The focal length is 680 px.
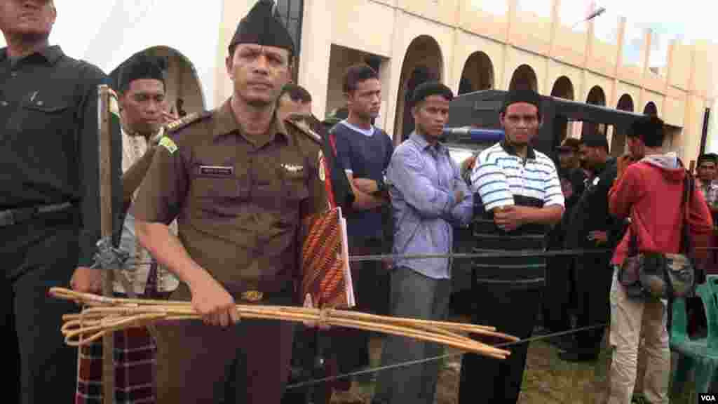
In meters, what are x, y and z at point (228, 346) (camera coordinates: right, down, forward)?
(-0.41, 0.46, 2.15)

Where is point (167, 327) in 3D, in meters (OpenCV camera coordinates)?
(-0.61, 0.40, 2.16)

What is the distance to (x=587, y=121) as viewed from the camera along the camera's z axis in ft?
24.8

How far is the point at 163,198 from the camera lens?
2.09 meters

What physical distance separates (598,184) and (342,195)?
2.82 metres

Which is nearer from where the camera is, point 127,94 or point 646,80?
point 127,94

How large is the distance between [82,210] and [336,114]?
12.2 feet

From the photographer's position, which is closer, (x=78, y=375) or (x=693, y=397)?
(x=78, y=375)

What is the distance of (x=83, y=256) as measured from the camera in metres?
2.31

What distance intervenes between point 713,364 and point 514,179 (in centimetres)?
201

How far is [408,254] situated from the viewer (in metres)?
3.29

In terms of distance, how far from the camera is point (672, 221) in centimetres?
410

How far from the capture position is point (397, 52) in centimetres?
1384

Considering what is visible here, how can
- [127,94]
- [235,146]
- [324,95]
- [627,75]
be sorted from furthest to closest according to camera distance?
[627,75] > [324,95] > [127,94] > [235,146]

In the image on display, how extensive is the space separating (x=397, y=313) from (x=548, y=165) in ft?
3.77

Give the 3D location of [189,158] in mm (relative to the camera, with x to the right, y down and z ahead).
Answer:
(-531, -137, 2125)

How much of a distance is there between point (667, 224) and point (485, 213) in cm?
129

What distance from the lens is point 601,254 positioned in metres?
5.39

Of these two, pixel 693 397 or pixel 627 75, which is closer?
pixel 693 397

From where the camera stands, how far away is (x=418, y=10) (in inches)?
557

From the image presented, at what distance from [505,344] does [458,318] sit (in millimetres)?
2402

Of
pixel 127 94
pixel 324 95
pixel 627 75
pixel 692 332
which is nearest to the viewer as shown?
pixel 127 94

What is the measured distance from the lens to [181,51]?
36.2 ft
